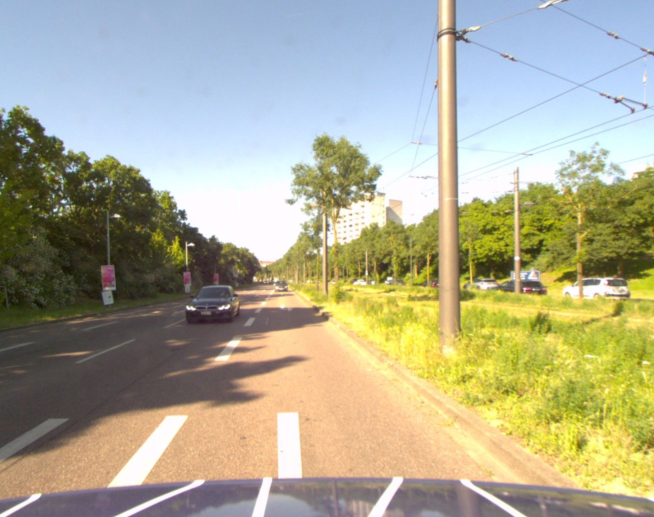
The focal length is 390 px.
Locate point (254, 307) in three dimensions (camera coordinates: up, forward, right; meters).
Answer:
(-3.09, 23.61, -4.73)

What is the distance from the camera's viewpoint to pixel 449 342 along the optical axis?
21.3ft

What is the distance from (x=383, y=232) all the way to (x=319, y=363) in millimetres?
46823

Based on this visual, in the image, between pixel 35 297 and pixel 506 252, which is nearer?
pixel 35 297

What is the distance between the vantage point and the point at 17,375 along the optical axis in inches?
256

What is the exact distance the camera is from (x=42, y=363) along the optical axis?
757 cm

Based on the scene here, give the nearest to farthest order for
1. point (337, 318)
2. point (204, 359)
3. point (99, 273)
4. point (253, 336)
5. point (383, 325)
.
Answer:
point (204, 359) → point (383, 325) → point (253, 336) → point (337, 318) → point (99, 273)

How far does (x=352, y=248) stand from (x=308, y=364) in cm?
6362

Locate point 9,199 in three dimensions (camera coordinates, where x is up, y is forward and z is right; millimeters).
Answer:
(3230, 18633, -17200)

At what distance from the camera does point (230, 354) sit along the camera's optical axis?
8.70m

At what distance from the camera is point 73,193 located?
79.4 feet

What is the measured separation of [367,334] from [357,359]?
1.78 metres

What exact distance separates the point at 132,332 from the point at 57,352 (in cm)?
361

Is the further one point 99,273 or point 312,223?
point 312,223

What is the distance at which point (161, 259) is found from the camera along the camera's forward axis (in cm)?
3797

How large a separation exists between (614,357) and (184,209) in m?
56.9

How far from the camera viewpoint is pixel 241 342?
1030cm

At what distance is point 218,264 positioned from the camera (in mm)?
71543

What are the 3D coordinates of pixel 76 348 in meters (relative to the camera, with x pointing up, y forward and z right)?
(-2.44, 9.43, -6.87)

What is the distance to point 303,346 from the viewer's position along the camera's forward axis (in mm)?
9581

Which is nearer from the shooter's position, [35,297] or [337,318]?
[337,318]

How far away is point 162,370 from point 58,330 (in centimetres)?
977

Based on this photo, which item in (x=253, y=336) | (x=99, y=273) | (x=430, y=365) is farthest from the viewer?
(x=99, y=273)
